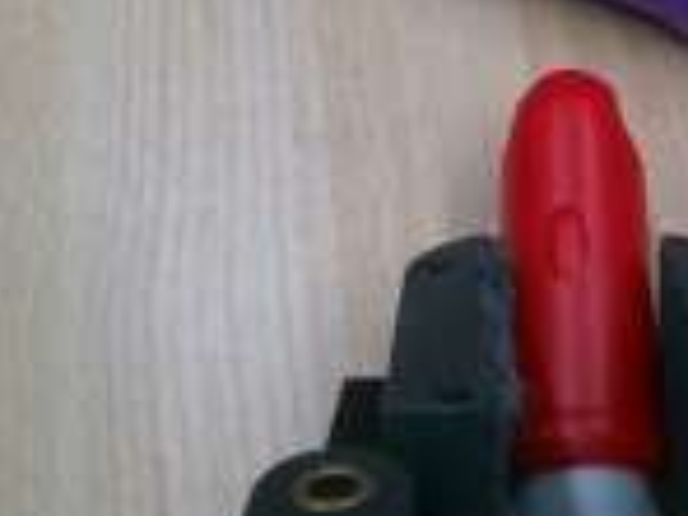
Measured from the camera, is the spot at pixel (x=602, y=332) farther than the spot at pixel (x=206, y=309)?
No
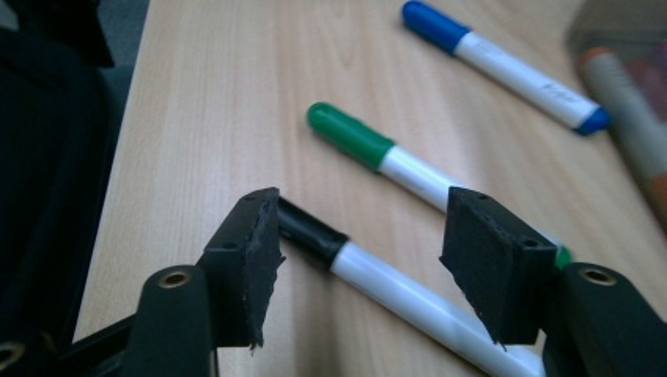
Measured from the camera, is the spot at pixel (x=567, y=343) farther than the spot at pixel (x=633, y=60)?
No
